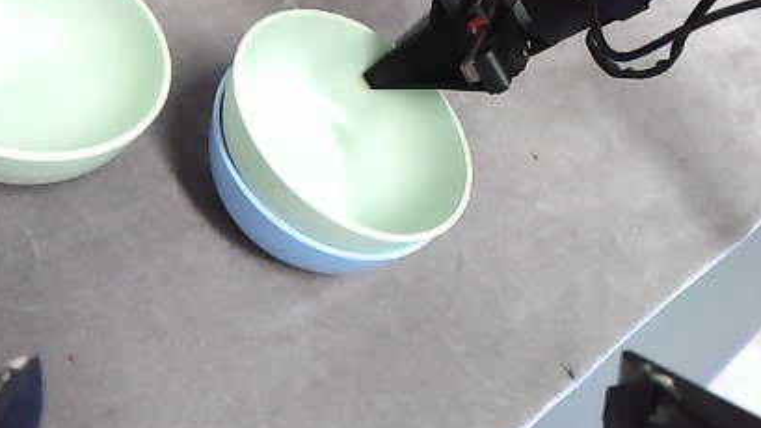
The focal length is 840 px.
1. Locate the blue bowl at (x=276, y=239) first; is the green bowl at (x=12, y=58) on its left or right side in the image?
left
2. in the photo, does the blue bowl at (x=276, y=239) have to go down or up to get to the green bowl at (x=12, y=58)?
up
